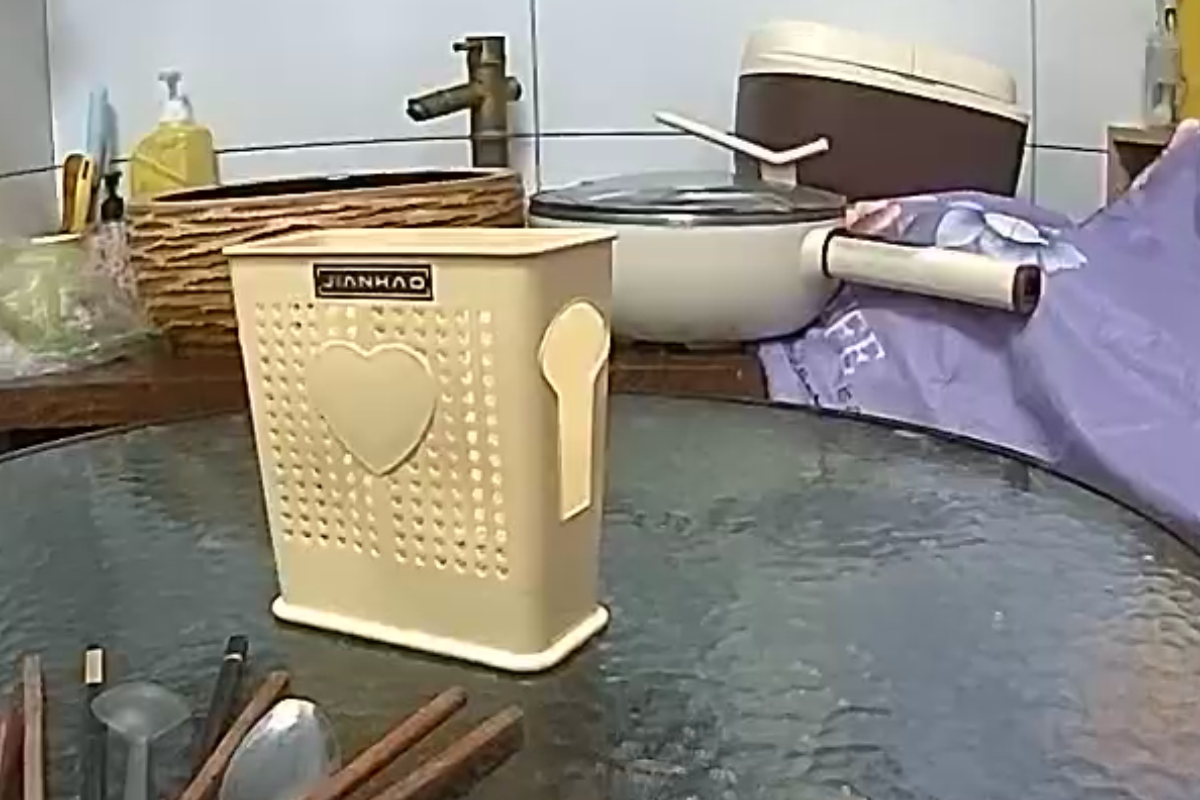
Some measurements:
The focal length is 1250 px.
the cream perforated utensil holder z distance from camera = 44.0 cm.
the cream perforated utensil holder breadth = 13.8 cm.
